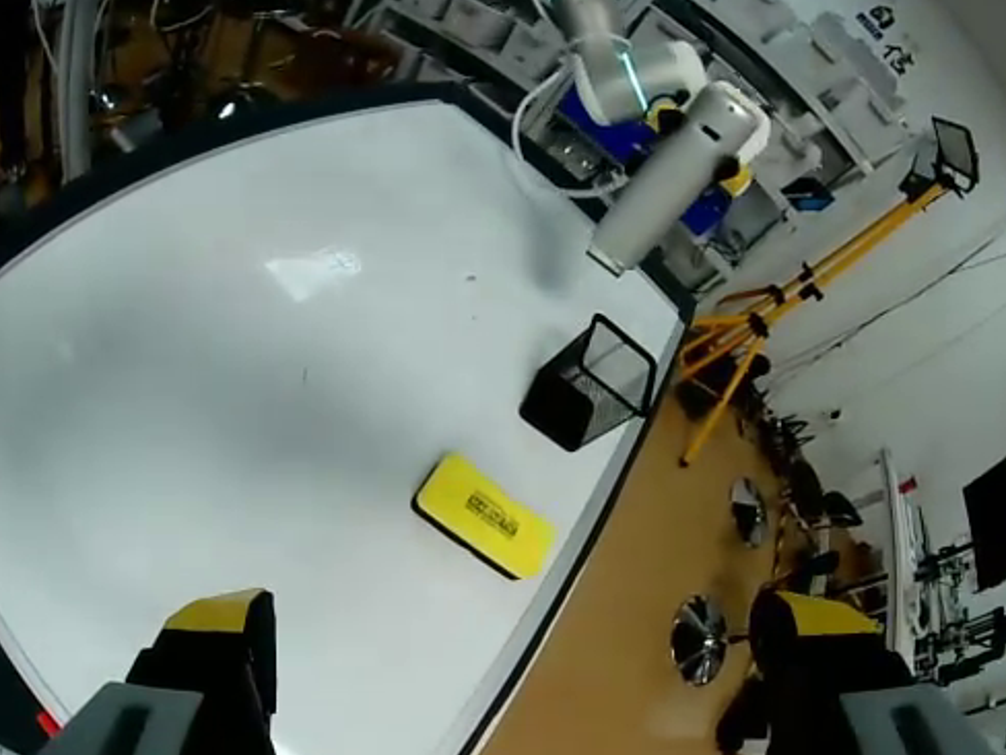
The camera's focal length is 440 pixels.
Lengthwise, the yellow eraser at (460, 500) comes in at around 11.3 centimetres.
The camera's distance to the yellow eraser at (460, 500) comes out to 31.9 centimetres.
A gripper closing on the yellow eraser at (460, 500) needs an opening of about 5.0 centimetres.
